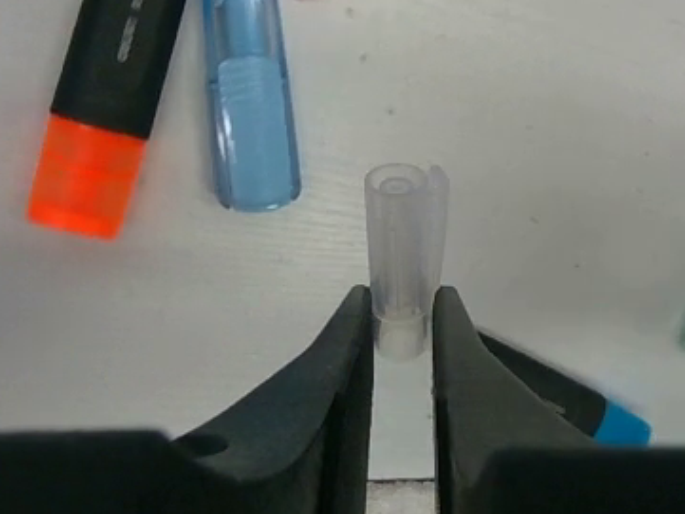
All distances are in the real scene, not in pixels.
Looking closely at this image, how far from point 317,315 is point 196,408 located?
2.05 inches

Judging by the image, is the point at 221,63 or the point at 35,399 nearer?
the point at 221,63

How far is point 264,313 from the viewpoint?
0.866 ft

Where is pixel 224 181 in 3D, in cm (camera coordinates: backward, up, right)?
(-23.7, 2.4, -3.6)

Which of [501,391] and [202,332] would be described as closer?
[501,391]

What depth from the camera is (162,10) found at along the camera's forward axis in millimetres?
214

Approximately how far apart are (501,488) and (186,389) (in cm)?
23.9

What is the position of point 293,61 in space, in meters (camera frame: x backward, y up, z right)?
(-0.241, 0.064, -0.016)

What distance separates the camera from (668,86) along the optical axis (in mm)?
287

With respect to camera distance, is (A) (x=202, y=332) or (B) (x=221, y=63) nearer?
(B) (x=221, y=63)

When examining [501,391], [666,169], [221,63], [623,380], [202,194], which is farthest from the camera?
[623,380]

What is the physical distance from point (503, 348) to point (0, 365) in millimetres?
175

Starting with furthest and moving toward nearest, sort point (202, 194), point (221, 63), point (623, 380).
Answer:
point (623, 380) > point (202, 194) > point (221, 63)

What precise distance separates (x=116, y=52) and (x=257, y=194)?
58 millimetres

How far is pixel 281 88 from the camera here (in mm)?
232

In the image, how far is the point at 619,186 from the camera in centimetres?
29.3

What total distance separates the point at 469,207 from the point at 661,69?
0.099 m

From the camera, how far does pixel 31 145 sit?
0.747 feet

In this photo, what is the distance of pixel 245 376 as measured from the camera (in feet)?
0.880

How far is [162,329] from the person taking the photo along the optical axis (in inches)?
10.04

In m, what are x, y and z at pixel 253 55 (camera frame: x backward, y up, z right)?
(-0.225, 0.061, -0.026)

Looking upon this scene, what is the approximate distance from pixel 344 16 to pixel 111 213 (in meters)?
0.096

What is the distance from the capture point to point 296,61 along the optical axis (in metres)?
0.242
